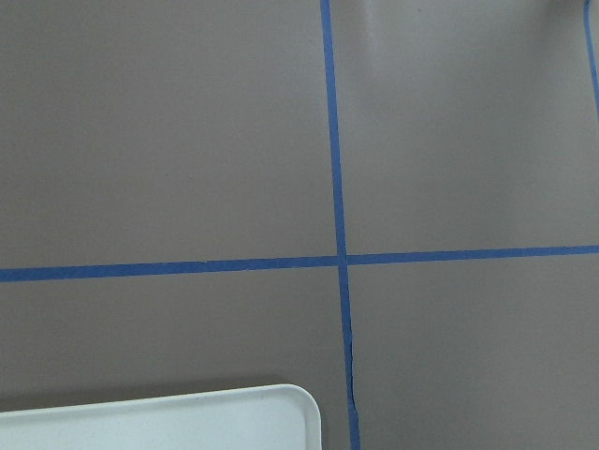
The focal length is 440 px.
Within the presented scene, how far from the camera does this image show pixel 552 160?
0.539 meters

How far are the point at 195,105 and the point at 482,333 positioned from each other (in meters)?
0.377

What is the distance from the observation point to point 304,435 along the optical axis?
1.280ft

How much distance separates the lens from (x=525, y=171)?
0.522 m

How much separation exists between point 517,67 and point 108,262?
51.8cm

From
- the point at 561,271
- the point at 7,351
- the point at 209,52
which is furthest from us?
the point at 561,271

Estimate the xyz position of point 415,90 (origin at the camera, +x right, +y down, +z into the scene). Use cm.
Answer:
(12.8, -15.2, 48.4)

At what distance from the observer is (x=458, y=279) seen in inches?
18.48

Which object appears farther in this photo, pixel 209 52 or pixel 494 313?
pixel 494 313

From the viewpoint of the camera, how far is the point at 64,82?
36.4cm

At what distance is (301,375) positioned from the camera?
39.9cm

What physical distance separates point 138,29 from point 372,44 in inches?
9.39

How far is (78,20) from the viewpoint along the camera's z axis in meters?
0.375

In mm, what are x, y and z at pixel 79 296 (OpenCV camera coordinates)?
(-177, 55, 348)

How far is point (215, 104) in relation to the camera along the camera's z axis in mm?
406

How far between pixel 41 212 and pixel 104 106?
4.04 inches

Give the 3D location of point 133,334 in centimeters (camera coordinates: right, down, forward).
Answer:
(-13.7, 8.7, 35.7)

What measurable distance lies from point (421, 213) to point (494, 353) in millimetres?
173

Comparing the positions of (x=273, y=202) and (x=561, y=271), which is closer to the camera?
(x=273, y=202)

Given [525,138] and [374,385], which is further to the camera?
[525,138]

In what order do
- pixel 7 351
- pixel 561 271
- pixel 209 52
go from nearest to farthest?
pixel 7 351 < pixel 209 52 < pixel 561 271

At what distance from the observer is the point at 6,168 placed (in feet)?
1.123

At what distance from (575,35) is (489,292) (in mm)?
384
